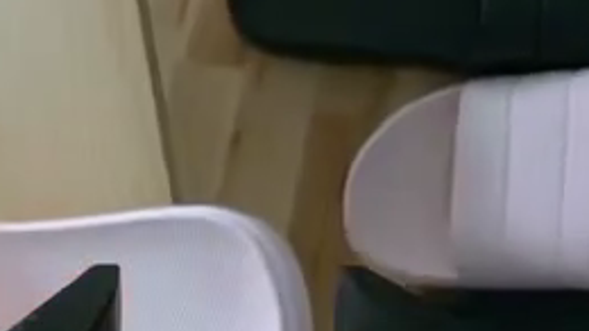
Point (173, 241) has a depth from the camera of 24 centimeters.
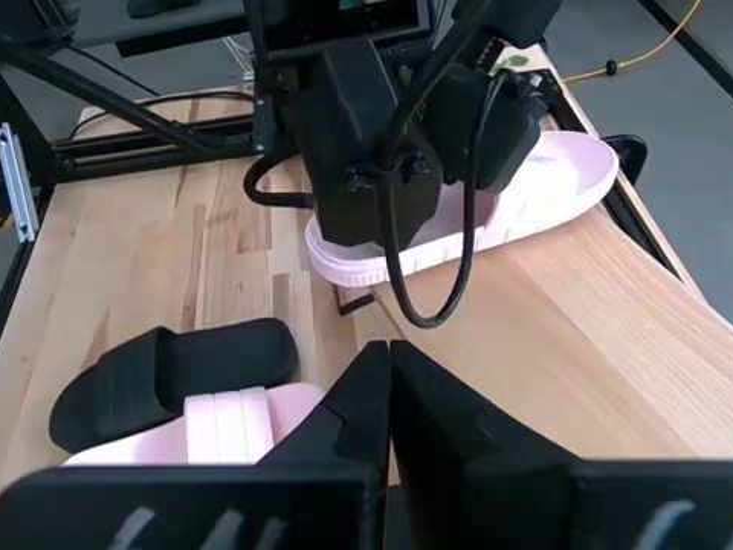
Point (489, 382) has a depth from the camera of 33 centimeters.
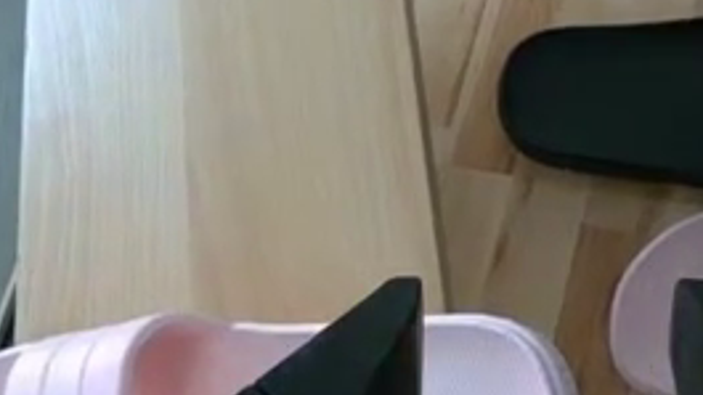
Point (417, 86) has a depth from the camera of 35 centimeters.
